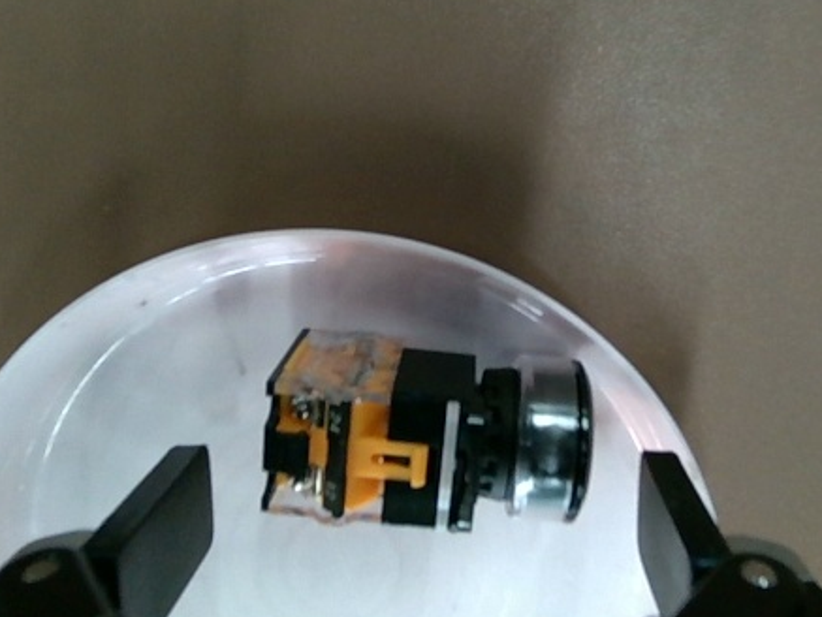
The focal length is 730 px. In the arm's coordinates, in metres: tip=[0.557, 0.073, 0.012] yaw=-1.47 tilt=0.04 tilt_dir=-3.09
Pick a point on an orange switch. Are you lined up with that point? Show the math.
Orange switch: at (420, 437)
Where the gripper would land: (432, 469)
Gap right in the picture: about 0.000 m
Gap up in the picture: about 0.019 m
Picture right, in the arm's axes = (cos(yaw), sin(yaw)) = (cos(-1.47), sin(-1.47)) = (0.101, -0.995)
Picture up, in the arm's axes = (-sin(yaw), cos(yaw)) = (0.995, 0.101)
Move = gap right * picture right + gap up * picture up = 0.000 * (0.101, -0.995) + 0.019 * (0.995, 0.101) = (0.019, 0.002) m
Target = tip + move = (0.557, 0.073) + (0.019, 0.002) = (0.576, 0.075) m
Distance to move = sqrt(0.019^2 + 0.002^2) = 0.019 m
Lined up (within 0.02 m)? 0.019 < 0.02, so yes
